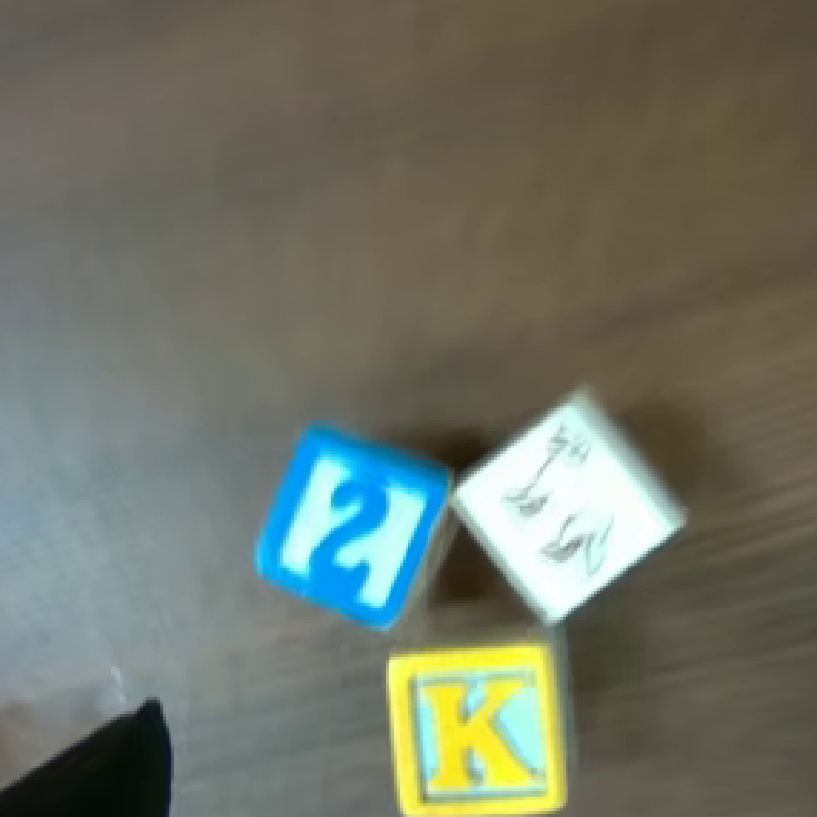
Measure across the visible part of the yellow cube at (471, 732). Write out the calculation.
Real size ≈ 3.0 cm
Edge pixels: (392, 738), (562, 726)
Apparent size = √((562 − 392)² + (738 − 726)²) = 170 px
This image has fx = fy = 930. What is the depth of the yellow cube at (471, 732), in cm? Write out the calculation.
Distance from the camera = focal length × real size ÷ apparent size = 930 × 3.0 ÷ 170 = 16.4 cm
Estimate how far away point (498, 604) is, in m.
0.20
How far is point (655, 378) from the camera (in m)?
0.20
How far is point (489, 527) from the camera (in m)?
0.17
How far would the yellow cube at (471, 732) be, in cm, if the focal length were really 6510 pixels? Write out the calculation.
Distance from the camera = focal length × real size ÷ apparent size = 6510 × 3.0 ÷ 170 = 114.9 cm
